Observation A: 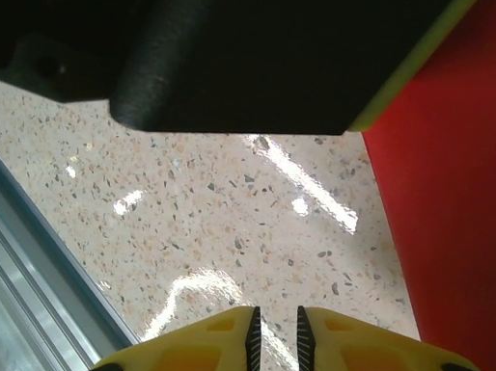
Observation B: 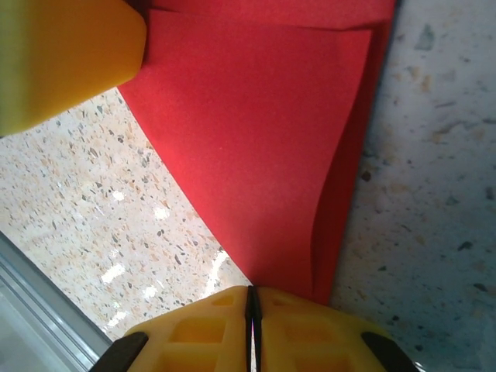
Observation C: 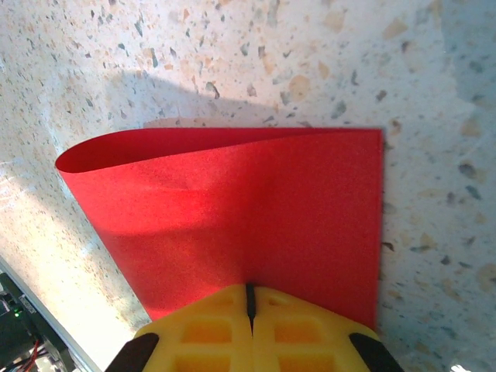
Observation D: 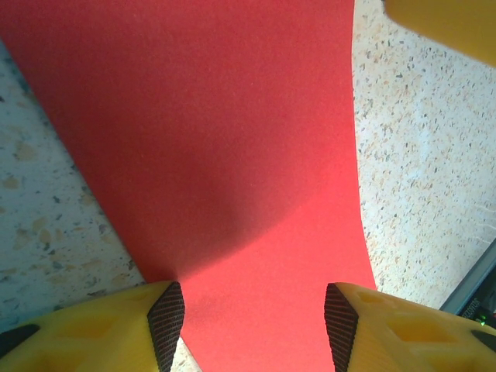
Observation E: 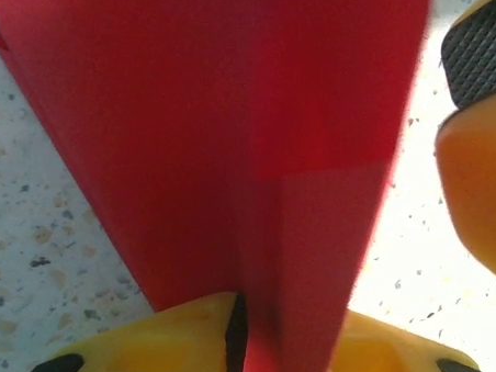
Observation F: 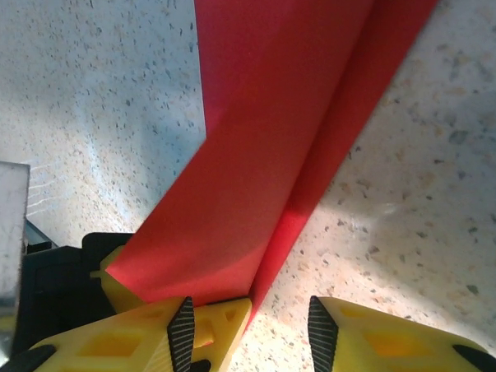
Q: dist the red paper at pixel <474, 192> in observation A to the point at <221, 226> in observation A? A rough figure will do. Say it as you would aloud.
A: Three inches.
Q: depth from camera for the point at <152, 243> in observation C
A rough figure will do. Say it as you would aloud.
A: Four inches.
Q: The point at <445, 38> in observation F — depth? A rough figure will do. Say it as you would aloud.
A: Three inches.
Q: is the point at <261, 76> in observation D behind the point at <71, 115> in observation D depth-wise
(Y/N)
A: Y.
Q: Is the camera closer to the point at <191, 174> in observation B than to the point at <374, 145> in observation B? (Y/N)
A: N.
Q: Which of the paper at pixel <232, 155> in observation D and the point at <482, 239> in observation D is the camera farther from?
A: The point at <482, 239> in observation D.
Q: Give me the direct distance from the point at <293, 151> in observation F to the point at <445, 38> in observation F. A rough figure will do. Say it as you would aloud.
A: Two inches.
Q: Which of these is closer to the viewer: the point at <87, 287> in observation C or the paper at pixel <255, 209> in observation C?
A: The paper at pixel <255, 209> in observation C.
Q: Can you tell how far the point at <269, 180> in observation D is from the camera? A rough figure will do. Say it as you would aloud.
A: Four inches.
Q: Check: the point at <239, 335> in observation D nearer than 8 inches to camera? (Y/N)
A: Y.
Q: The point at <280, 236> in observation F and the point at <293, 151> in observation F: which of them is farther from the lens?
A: The point at <280, 236> in observation F.
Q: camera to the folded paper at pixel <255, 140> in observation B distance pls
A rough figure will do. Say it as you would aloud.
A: Three inches.
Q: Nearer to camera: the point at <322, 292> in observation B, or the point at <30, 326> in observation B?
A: The point at <322, 292> in observation B.
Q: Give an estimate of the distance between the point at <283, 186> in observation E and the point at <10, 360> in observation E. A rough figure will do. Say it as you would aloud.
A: Two inches.
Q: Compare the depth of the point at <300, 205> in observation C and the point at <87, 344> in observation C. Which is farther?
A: The point at <87, 344> in observation C.
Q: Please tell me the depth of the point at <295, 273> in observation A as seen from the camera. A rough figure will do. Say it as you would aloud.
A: Five inches.
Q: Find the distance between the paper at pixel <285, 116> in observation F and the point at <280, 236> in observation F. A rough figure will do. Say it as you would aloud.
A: Two inches.
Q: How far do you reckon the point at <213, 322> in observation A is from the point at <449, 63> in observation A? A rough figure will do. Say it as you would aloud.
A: Three inches.
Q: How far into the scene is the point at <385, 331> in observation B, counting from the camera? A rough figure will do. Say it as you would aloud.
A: Three inches.
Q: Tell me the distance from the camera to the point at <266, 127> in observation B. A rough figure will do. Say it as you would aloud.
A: Three inches.
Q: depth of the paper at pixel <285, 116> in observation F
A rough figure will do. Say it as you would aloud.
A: Four inches.
